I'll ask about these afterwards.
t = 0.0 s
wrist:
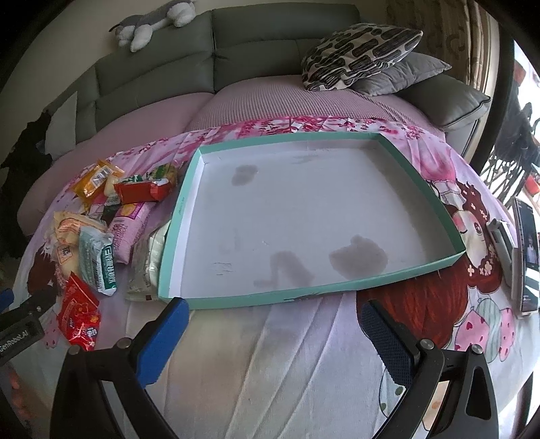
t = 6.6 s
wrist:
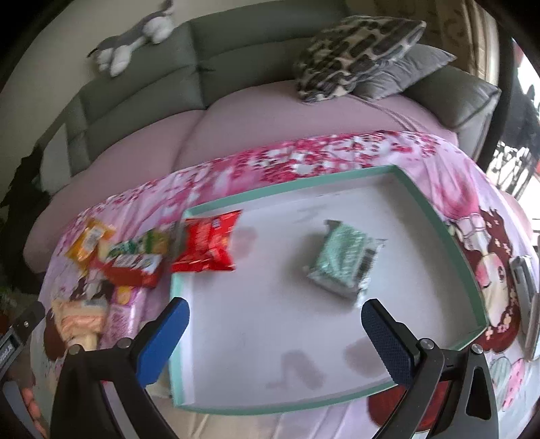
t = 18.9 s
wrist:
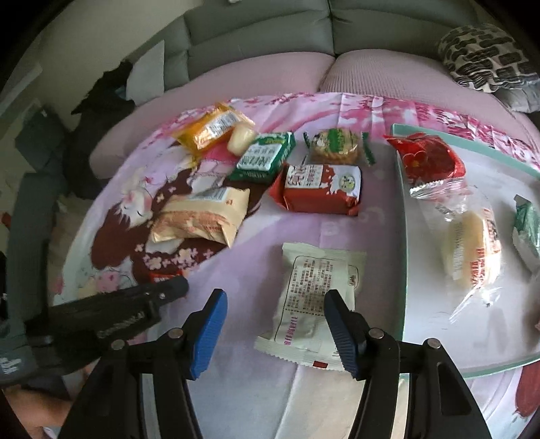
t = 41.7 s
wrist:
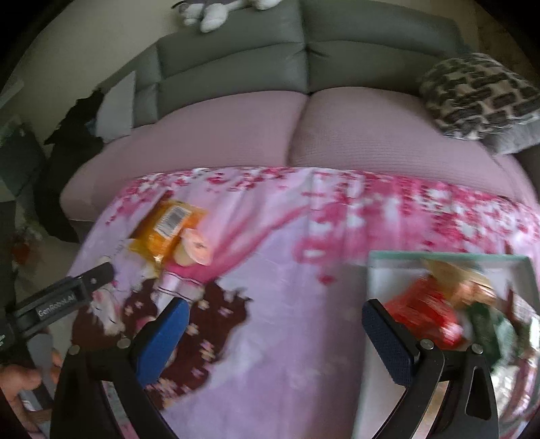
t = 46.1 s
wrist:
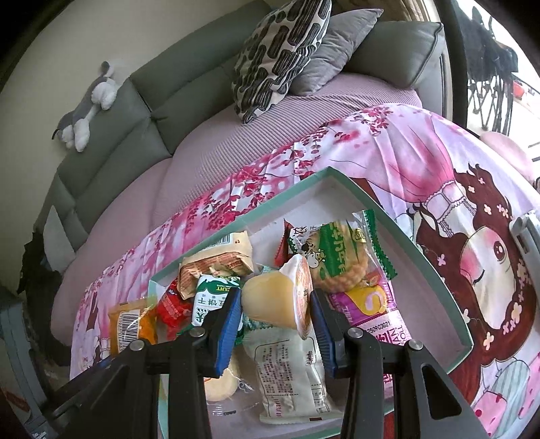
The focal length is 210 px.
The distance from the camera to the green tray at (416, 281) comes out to 5.4 in.
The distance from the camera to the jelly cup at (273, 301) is 4.2 in.
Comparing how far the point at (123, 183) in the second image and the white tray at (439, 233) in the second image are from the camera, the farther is the point at (123, 183) in the second image.
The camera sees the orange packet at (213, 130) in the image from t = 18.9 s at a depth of 9.5 in.
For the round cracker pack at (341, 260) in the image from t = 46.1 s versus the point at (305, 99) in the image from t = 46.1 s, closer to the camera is the round cracker pack at (341, 260) in the image from t = 46.1 s.
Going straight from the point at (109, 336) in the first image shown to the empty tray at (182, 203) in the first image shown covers 6.8 in.
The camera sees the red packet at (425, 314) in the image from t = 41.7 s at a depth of 4.9 in.
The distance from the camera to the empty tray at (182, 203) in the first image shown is 8.5 in.
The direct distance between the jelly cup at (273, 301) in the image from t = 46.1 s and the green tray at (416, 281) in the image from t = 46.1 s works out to 4.7 in.
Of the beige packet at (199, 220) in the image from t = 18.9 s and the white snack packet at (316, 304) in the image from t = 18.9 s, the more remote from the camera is the beige packet.
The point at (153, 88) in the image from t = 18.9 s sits 31.7 in from the camera.
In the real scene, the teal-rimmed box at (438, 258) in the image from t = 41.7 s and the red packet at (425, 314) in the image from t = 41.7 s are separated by 3.0 in, point to point.
